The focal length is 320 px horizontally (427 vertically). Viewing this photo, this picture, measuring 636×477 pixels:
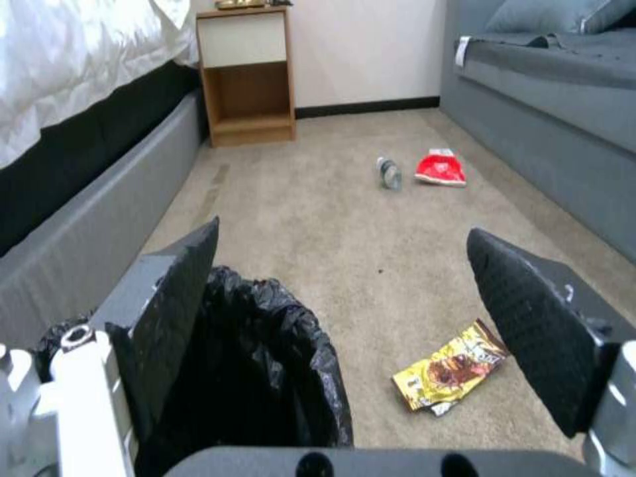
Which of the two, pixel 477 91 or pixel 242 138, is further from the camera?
pixel 242 138

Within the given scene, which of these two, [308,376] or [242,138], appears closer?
[308,376]

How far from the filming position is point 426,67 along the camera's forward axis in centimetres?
178.7

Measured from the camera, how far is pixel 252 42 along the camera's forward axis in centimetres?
140.5

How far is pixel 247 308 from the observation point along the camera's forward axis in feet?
0.953

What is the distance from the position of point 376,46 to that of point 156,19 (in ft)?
3.653

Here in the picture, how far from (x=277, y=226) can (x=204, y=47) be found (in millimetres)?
826

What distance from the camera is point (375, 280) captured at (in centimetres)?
75.5

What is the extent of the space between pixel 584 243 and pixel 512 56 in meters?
0.559

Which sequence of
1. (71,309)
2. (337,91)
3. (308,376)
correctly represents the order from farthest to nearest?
1. (337,91)
2. (71,309)
3. (308,376)

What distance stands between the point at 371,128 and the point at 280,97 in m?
0.513

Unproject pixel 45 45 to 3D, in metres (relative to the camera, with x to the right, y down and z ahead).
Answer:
(-0.495, -0.266, 0.580)

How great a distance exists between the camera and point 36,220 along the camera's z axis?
605 millimetres

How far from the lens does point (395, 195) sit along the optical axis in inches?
42.26

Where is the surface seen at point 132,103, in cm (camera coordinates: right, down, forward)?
(-56.5, -31.4, 97.5)

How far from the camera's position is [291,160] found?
137.1cm

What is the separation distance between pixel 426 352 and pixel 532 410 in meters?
0.170

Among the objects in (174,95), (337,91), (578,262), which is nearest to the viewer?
(578,262)

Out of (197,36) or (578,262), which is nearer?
(578,262)

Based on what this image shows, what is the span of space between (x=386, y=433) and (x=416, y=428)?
0.046 metres

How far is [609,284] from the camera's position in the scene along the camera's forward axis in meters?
0.699

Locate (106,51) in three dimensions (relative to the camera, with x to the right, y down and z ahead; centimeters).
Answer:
(-50.9, -34.1, 76.8)

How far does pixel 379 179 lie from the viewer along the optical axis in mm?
1171
